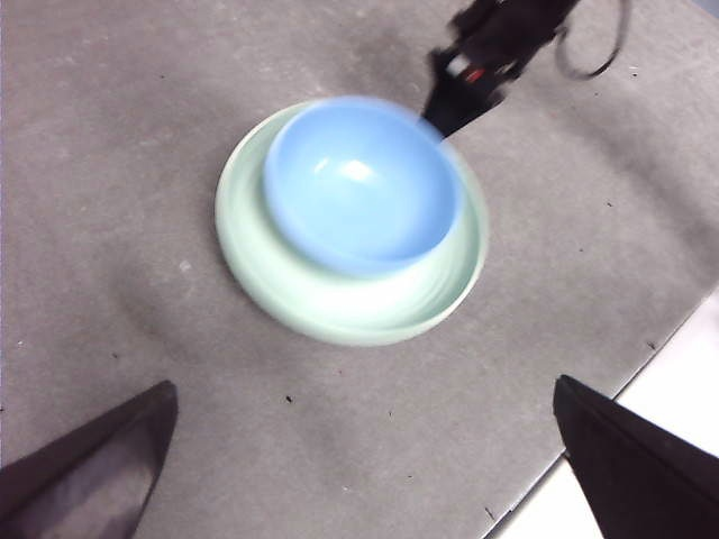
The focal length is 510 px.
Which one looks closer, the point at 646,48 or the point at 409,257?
the point at 409,257

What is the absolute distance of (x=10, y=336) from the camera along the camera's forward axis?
35.1 centimetres

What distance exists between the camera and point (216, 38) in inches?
21.93

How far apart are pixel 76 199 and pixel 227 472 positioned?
254mm

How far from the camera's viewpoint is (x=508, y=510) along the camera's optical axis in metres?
0.356

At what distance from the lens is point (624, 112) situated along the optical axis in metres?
0.631

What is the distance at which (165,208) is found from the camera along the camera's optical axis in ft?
1.411

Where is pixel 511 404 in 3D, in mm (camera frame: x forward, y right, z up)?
(398, 112, -105)

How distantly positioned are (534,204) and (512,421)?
0.749 feet

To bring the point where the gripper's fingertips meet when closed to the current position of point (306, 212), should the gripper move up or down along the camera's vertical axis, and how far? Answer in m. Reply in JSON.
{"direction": "up", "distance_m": 0.074}

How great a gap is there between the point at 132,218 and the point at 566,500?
397 mm

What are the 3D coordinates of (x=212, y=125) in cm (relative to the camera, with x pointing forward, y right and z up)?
(49.0, -14.8, 13.9)

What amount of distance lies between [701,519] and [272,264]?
0.316 meters

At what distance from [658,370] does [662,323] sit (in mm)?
50

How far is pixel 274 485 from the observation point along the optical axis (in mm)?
334

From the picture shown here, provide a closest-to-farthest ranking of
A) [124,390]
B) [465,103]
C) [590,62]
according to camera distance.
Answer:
1. [124,390]
2. [465,103]
3. [590,62]

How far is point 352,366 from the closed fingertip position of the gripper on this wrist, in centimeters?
26.8

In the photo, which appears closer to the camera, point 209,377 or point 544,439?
point 209,377

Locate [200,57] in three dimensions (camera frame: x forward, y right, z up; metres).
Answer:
(0.536, -0.175, 0.222)

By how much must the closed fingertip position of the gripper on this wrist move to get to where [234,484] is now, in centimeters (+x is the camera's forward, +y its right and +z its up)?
(20.6, -8.7, -10.8)

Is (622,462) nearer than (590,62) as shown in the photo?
Yes

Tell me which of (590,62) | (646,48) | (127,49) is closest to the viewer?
(127,49)

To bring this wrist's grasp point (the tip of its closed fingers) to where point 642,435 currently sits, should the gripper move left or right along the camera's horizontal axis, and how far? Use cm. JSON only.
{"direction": "right", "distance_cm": 4.7}

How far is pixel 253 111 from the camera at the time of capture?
1.673ft

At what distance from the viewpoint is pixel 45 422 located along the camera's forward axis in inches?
12.88

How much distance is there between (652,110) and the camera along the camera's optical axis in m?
0.647

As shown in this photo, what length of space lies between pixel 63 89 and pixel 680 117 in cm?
70.3
